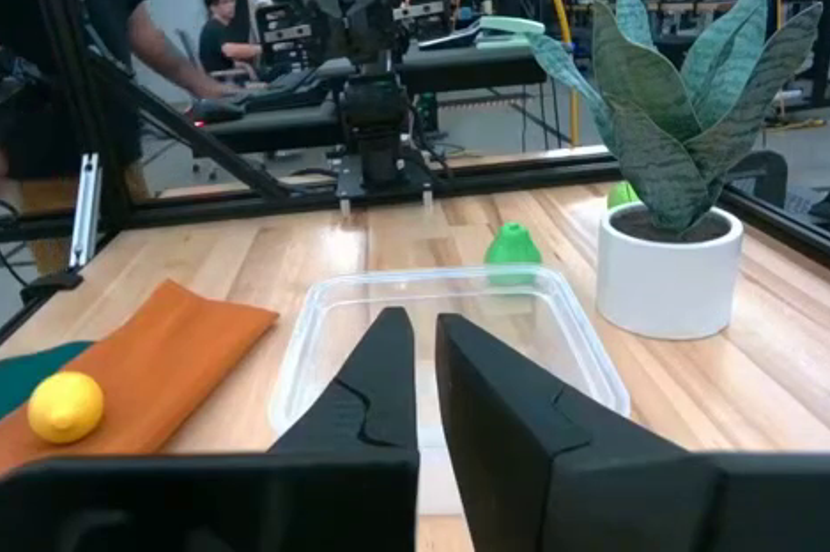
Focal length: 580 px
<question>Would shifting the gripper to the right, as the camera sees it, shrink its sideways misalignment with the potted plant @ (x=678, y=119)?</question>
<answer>Yes.</answer>
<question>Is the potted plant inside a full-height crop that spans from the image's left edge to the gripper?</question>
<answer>No.</answer>
